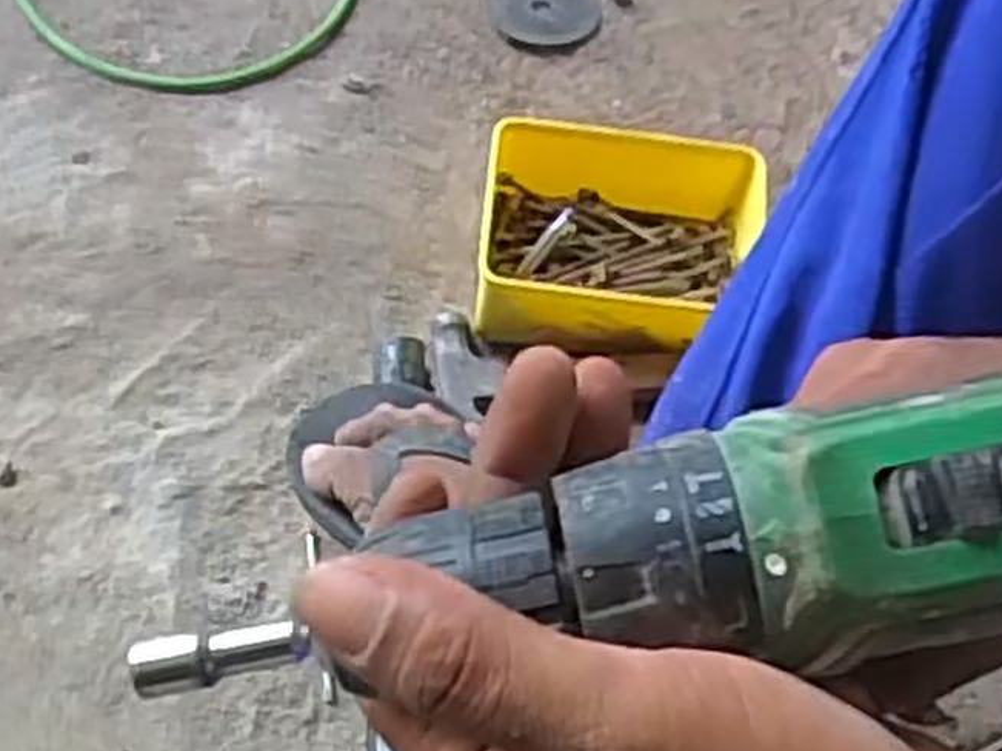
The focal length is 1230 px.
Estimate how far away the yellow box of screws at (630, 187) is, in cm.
71.0
